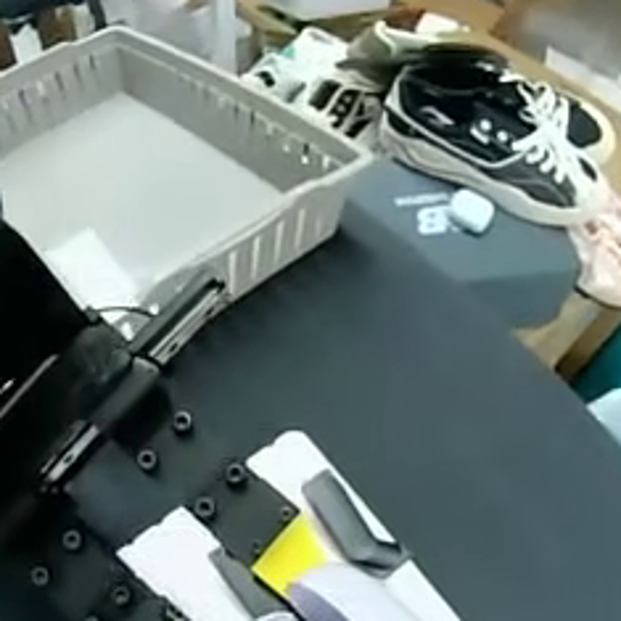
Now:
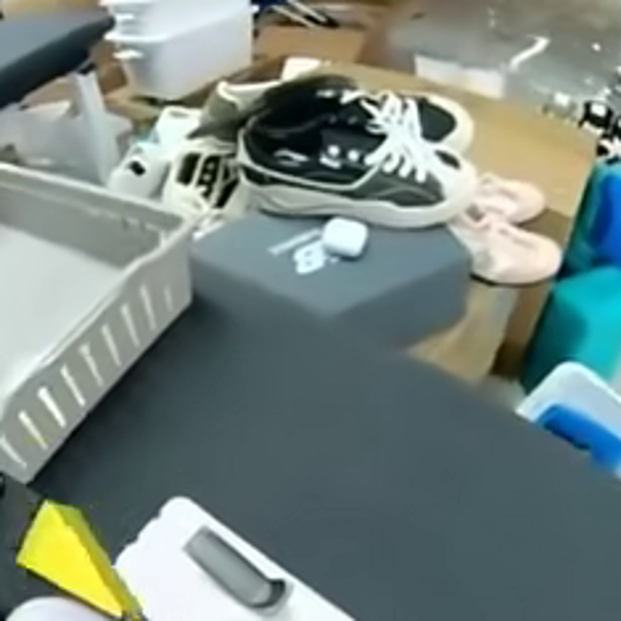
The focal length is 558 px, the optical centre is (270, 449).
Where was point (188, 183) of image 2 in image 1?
[321, 109]
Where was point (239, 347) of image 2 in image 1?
[373, 292]
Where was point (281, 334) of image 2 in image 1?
[418, 294]
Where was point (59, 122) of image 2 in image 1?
[178, 12]
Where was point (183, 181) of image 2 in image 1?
[316, 105]
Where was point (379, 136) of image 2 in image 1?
[529, 125]
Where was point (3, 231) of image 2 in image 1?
[135, 105]
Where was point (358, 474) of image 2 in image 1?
[469, 454]
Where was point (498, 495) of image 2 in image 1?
[585, 510]
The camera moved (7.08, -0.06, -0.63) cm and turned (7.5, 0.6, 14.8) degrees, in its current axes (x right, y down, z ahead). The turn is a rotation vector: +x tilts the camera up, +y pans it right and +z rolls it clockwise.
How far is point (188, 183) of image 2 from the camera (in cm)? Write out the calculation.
Match in image 1: (321, 109)
Lens distortion: too large to triangulate
Depth by eye ≈ 75.8 cm
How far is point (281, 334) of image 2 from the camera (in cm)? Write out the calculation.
Match in image 1: (418, 294)
Lens distortion: too large to triangulate
Depth by eye ≈ 41.1 cm
